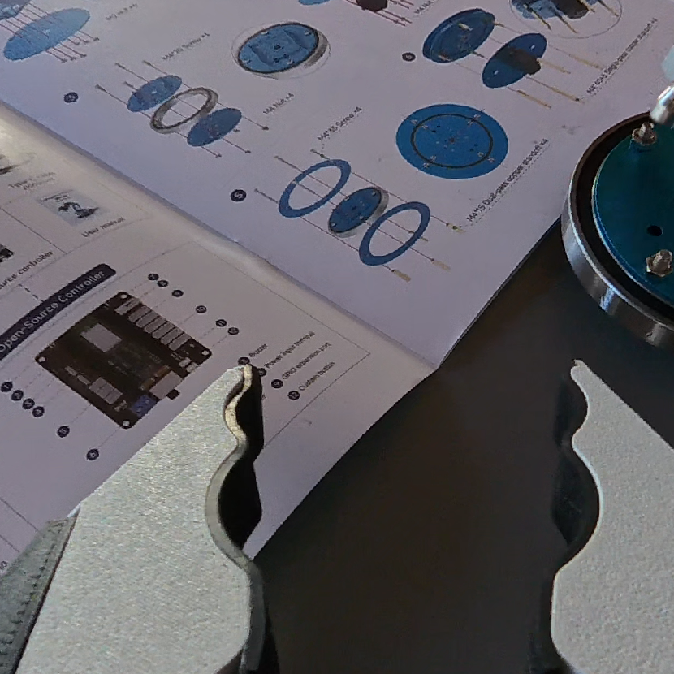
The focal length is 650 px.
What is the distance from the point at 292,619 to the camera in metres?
0.151

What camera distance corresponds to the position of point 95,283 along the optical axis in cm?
19.7

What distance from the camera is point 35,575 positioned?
0.276 ft

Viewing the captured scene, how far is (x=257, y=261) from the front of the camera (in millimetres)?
215

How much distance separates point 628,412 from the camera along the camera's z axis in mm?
107

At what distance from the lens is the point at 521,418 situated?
0.177 metres

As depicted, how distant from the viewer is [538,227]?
0.216m
